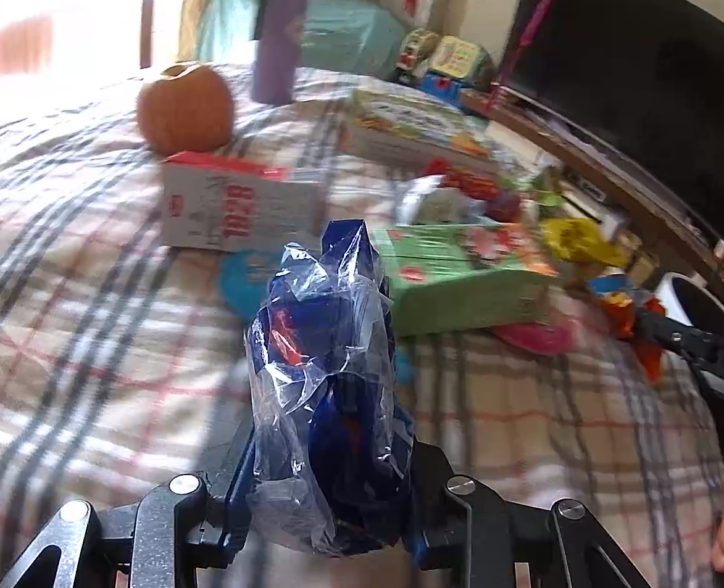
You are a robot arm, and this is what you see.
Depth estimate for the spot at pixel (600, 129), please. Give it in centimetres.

roughly 111.5 cm

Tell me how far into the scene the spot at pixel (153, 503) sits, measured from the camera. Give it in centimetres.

roughly 6.2 cm

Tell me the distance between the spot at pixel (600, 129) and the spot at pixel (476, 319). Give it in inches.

roughly 55.2 in

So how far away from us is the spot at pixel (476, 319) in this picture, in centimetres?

roughly 18.5 cm

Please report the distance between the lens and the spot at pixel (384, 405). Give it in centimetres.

roughly 8.2 cm

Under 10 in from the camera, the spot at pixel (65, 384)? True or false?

true

